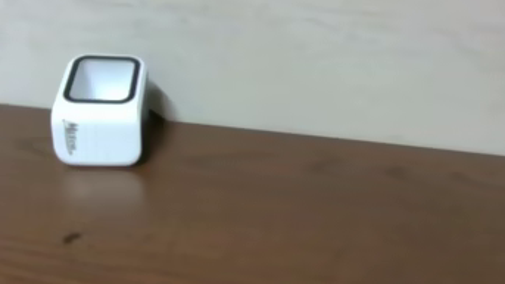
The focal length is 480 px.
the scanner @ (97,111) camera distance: 47.0 cm
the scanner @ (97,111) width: 8.8 cm
